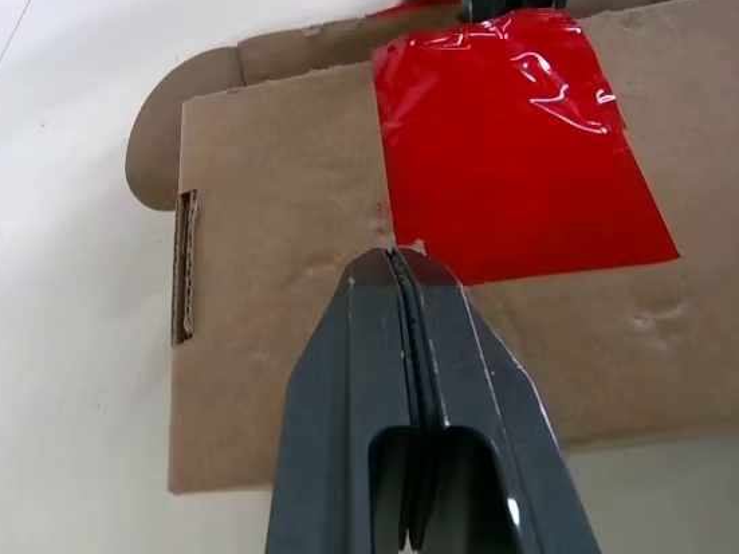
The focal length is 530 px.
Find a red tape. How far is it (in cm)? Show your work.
Pixel: (517, 141)
Opposite edges: (385, 164), (624, 131)
Span in the image = √((624 − 385)² + (164 − 131)²) = 241 px
Actual span ≈ 5.0 cm
Distance from the camera = focal length × actual span / span in the image = 530 × 5.0 / 241 = 11.0 cm
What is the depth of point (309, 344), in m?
0.071
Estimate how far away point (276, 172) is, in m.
0.121
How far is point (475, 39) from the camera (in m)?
0.121
